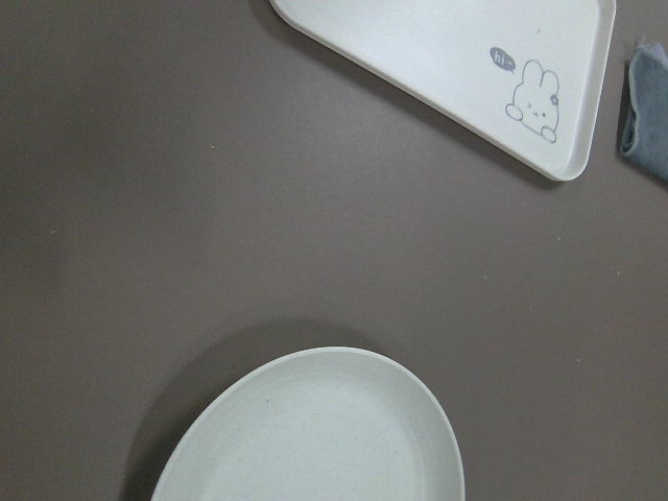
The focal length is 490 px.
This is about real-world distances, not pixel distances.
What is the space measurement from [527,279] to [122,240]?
0.305 meters

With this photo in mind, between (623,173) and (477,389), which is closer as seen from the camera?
(477,389)

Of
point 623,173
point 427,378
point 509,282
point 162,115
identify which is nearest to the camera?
point 162,115

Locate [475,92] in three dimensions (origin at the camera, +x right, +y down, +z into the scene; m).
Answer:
(0.112, -0.128, 0.387)

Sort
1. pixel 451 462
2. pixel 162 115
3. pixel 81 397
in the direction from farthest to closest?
pixel 451 462
pixel 162 115
pixel 81 397

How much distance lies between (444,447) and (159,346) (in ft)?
0.638

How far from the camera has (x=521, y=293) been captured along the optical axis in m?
0.393

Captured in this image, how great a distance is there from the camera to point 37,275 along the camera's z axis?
0.253 meters

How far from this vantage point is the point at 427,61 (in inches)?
14.55

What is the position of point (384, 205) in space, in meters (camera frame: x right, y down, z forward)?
(0.036, -0.034, 0.346)

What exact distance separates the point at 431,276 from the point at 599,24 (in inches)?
12.46

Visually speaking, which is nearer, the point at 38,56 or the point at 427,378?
the point at 38,56

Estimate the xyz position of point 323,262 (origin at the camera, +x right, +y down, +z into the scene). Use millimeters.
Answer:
(-8, 6, 322)

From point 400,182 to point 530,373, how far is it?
0.188m

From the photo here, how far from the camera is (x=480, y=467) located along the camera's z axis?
36.1cm

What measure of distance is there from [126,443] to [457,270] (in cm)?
24.8

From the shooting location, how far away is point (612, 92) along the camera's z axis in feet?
1.525

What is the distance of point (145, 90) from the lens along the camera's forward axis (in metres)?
0.284

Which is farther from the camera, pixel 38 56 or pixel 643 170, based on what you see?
pixel 643 170

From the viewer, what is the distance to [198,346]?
284 mm

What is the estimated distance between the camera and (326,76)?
1.102 ft

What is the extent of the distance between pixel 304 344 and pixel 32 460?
156 millimetres

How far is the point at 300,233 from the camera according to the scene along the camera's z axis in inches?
12.49
